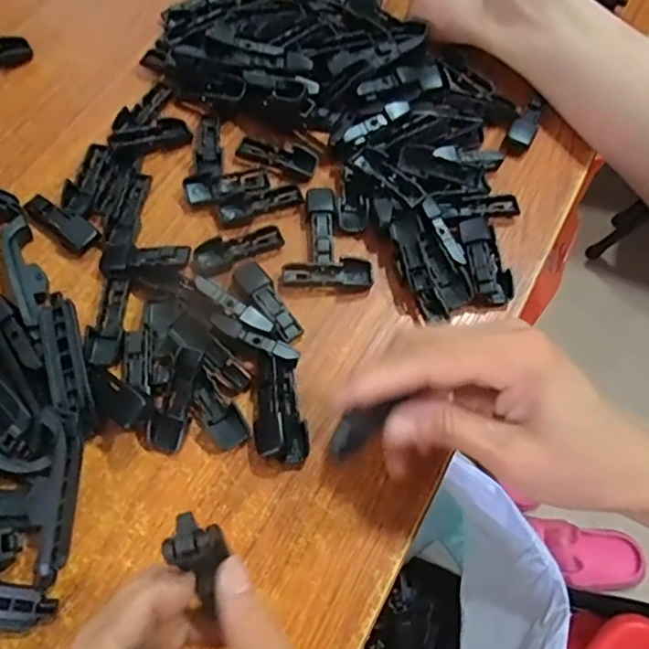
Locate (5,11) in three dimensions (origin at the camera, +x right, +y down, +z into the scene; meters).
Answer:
(-0.228, -0.224, 0.411)

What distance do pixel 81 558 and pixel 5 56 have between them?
1.097 ft

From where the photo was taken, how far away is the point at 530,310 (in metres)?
0.791

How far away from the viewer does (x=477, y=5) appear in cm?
38.5

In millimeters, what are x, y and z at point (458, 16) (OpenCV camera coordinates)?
(91, -209, 391)

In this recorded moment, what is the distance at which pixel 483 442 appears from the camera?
0.222m

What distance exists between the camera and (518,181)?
14.43 inches

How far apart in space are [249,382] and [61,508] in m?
0.103

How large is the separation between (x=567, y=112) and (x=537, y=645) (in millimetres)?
398

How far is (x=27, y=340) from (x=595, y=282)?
991 millimetres

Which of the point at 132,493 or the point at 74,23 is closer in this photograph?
the point at 132,493

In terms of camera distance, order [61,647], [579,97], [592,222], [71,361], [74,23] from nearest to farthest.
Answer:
[61,647]
[71,361]
[579,97]
[74,23]
[592,222]

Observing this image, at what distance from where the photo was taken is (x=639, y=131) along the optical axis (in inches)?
13.68

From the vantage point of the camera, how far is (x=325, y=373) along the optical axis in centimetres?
30.4

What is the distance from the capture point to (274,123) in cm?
37.5

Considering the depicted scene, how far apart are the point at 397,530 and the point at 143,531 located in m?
0.118

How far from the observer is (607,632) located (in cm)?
43.5

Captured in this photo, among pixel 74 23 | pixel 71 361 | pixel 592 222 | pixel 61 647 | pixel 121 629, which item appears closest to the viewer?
pixel 121 629

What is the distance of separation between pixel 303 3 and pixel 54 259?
260 mm

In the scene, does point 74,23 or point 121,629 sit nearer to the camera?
point 121,629

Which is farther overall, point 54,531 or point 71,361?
point 71,361

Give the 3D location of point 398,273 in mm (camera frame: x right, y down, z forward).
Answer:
(42, -29, 328)

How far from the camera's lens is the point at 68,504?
25.8 cm
